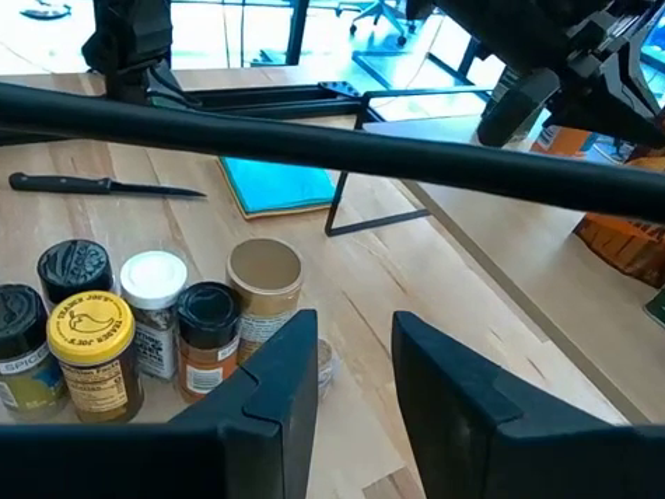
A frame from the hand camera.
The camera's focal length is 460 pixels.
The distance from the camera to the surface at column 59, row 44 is 94 inches.
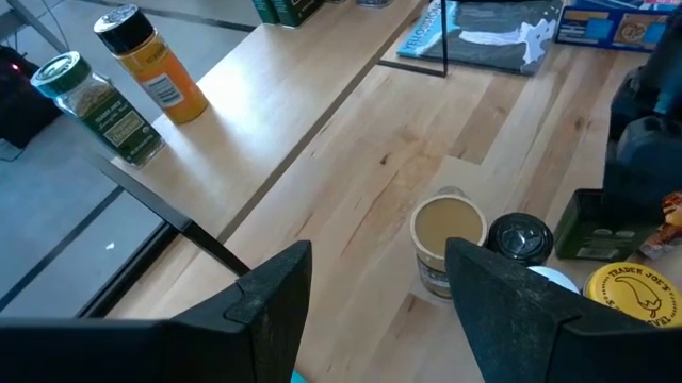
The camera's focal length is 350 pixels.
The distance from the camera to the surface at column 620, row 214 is 10 inches.
